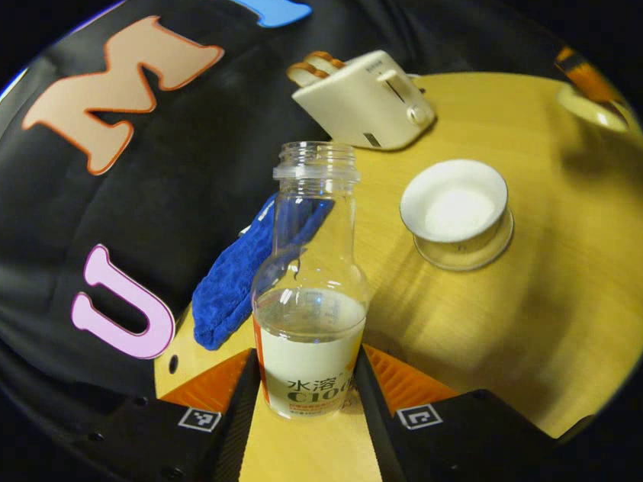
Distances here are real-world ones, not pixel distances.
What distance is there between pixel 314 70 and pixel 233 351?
0.474 m

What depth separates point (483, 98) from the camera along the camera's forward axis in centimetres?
29.2

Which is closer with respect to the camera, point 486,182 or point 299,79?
point 486,182

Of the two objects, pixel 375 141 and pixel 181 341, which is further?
pixel 181 341

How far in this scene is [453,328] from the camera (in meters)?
0.148

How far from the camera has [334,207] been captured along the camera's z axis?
9.8 centimetres

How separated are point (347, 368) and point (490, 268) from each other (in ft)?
0.442

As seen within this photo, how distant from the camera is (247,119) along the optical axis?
409 millimetres

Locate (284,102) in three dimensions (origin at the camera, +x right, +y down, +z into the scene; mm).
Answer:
(-72, -327, 426)

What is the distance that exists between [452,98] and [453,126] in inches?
5.52

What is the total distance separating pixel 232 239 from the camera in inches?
19.76

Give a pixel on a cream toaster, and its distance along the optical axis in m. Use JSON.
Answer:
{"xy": [364, 101], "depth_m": 0.260}

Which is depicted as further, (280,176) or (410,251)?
(410,251)

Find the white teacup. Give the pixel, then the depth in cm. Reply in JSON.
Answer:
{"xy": [456, 209], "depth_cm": 17.0}

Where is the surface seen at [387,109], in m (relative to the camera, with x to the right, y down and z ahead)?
(0.088, -0.196, 0.269)

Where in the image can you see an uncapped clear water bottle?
(312, 275)

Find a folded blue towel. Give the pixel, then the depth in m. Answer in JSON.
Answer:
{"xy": [236, 275], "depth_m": 0.344}

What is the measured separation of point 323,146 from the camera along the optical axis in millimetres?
93

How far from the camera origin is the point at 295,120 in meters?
0.455

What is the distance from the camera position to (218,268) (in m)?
0.401

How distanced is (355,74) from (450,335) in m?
0.323
